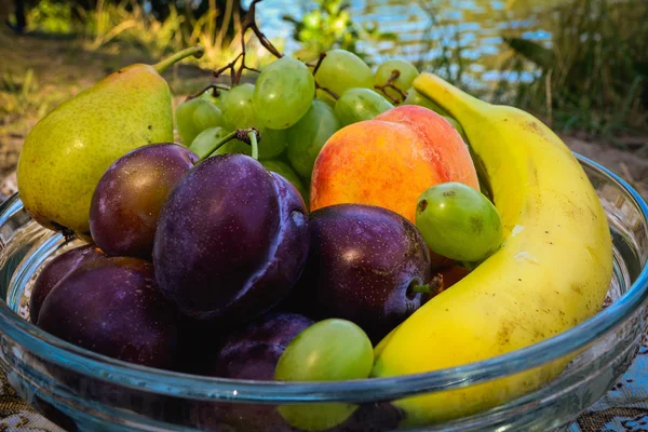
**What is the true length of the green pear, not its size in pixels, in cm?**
10.5 centimetres

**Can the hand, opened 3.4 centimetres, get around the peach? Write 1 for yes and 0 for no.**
0

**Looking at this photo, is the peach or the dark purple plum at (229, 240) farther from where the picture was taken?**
The peach

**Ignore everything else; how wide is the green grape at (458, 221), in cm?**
2.8 centimetres

